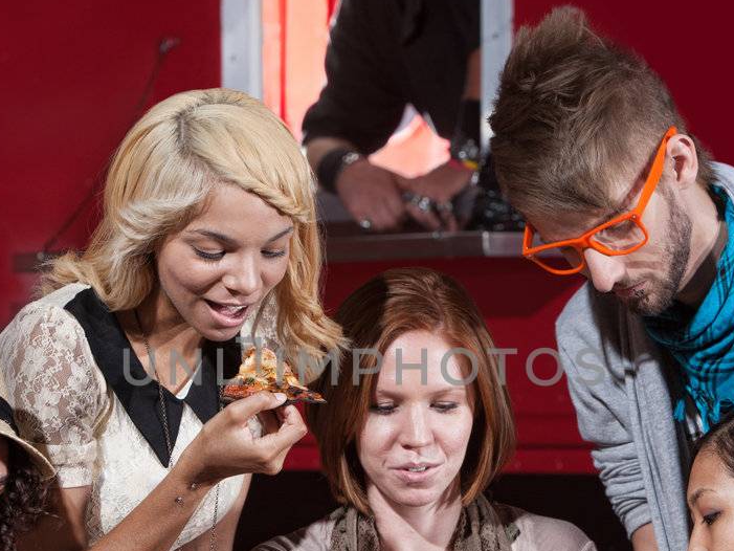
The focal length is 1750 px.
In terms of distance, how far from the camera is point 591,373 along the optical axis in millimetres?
3198

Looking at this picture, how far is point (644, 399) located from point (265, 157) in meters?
0.83

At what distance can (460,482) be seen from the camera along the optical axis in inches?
120

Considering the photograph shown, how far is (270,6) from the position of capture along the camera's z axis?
498 centimetres

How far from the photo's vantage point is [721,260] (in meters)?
2.93

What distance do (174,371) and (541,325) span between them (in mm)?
1694

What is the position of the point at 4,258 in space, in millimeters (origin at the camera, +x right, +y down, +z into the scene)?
(-1098, -52, 5302)

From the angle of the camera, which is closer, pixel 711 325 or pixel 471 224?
pixel 711 325

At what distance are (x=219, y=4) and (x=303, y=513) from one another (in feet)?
5.62

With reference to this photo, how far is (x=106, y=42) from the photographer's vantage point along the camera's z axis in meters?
5.16

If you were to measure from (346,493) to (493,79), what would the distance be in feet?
5.82

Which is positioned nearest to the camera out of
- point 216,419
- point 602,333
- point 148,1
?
point 216,419

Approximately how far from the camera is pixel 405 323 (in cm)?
296

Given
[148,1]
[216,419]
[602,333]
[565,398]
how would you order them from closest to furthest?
1. [216,419]
2. [602,333]
3. [565,398]
4. [148,1]

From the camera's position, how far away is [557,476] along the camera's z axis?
4171 millimetres

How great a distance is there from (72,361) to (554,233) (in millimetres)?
799

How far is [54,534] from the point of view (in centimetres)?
280

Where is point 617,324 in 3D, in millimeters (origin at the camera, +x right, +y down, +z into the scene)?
(451, 88, 3150)

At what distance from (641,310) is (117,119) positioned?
2.65m

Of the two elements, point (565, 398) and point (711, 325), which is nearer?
point (711, 325)

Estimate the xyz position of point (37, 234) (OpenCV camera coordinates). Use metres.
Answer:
(-1.00, -0.12, 5.30)

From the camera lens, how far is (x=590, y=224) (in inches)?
108

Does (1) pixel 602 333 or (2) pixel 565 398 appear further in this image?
(2) pixel 565 398
